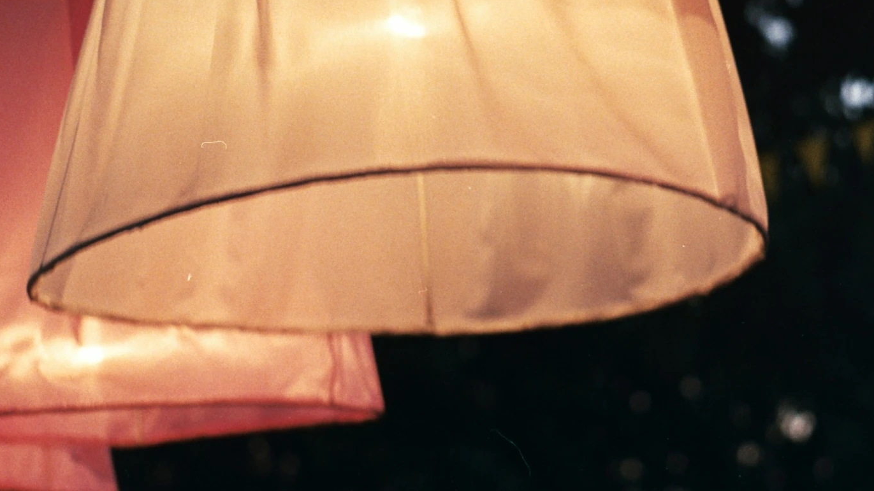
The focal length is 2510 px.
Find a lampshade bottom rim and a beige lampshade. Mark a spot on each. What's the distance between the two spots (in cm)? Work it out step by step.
Lampshade bottom rim: at (570, 307), depth ≈ 116.7 cm
Beige lampshade: at (384, 76), depth ≈ 92.8 cm
Difference in the image plane ≈ 14.2 cm
Depth difference = 116.7 - 92.8 = 23.9 cm
Straight-line distance = √(difference in the image plane² + depth difference²) = √(14.2² + 23.9²) = 27.8 cm
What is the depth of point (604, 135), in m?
0.94
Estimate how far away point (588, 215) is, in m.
1.19
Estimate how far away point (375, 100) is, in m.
0.92
